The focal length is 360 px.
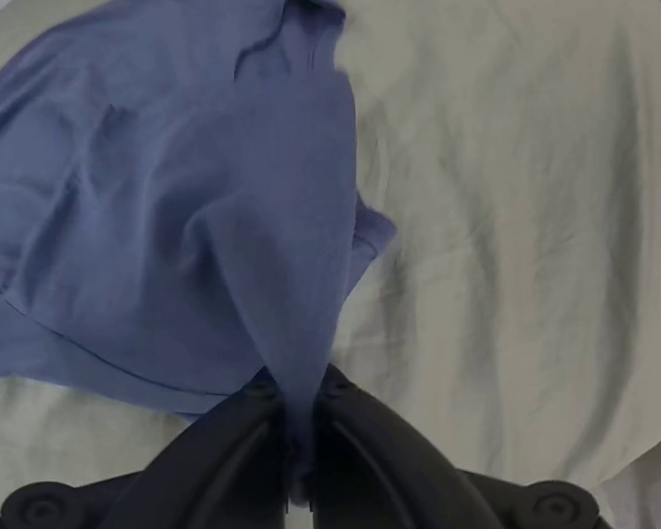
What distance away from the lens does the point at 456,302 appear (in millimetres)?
154

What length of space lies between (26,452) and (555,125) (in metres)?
0.372

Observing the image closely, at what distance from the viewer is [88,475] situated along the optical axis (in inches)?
5.29

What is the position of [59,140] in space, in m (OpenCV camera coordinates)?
(-0.207, -0.090, 0.207)

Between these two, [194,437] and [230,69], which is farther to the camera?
[230,69]

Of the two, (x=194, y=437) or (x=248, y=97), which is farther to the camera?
(x=248, y=97)

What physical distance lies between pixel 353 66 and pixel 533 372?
0.206m

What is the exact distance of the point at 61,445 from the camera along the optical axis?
0.459 feet

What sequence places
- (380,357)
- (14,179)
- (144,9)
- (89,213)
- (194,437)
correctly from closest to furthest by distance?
1. (194,437)
2. (380,357)
3. (89,213)
4. (14,179)
5. (144,9)

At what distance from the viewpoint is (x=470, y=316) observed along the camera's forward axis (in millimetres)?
151

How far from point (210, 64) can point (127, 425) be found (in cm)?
23.4

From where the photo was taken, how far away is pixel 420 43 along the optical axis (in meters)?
0.215

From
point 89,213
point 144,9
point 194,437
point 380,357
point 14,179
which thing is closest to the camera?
point 194,437

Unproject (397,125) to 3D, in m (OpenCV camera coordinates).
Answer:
(0.040, -0.078, 0.190)

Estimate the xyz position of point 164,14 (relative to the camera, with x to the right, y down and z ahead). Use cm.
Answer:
(-15.6, -23.7, 25.7)

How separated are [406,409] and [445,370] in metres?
0.023

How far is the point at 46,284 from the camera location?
0.163 m

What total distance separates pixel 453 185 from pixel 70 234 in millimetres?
219

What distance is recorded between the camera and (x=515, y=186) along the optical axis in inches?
6.72

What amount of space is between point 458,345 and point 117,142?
233 mm

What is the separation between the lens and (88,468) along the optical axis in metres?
0.136

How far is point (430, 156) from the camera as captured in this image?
0.595ft
